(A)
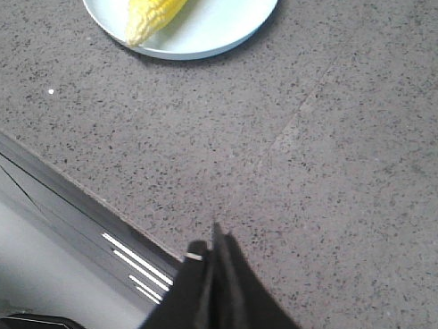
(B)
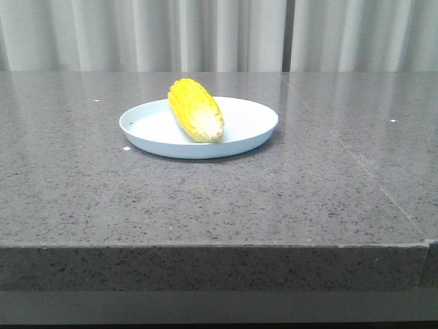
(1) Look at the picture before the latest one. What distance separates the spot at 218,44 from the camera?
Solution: 370 mm.
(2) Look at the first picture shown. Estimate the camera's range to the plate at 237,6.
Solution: 413 mm.
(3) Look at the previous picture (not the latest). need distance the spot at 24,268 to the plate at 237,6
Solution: 944 mm.
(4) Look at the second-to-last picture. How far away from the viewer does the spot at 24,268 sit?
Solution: 1099 mm.
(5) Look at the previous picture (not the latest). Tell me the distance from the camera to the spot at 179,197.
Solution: 325 mm.
